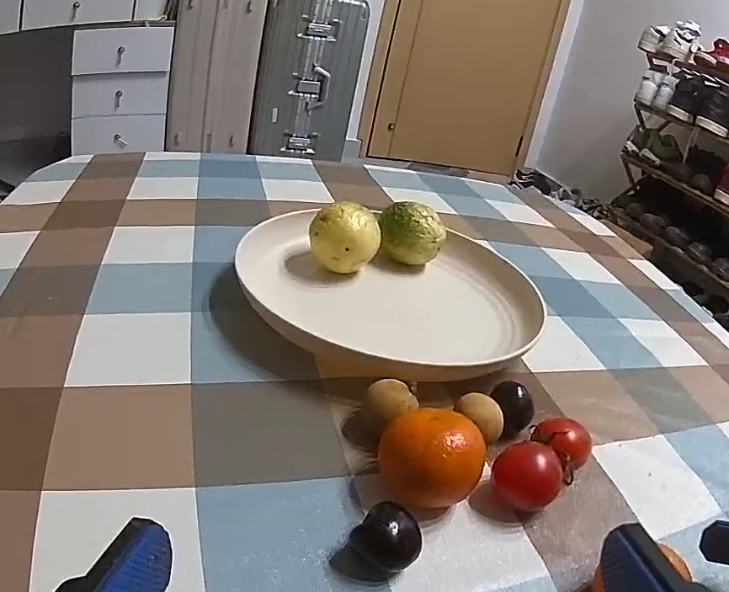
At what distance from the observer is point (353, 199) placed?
0.58 metres

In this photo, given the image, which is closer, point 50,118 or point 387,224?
point 387,224

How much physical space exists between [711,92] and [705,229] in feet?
1.83

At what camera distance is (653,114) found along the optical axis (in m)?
1.83

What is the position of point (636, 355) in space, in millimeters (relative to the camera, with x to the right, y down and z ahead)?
(229, 44, 393)

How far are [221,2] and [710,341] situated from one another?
5.929 feet

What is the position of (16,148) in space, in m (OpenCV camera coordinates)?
(-1.756, -0.818, 2.134)

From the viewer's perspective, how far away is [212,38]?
165.9 centimetres

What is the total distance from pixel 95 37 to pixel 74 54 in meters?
0.10

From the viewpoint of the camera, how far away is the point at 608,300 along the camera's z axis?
1.571ft

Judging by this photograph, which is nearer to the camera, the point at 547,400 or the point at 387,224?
the point at 547,400

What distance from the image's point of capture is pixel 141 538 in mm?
87

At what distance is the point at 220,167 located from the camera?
1.976 feet

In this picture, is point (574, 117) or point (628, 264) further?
point (574, 117)

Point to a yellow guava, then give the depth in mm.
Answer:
[345, 238], 371 mm

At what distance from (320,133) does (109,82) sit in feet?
2.81

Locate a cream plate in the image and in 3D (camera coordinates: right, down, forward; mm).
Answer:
[400,327], at (24, 21, 353)

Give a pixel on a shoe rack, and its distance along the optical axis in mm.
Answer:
[720,133], 1496 mm

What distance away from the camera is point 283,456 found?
9.39 inches

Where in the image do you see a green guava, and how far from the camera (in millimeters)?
(414, 234), 409 millimeters

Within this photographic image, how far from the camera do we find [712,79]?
1560 mm
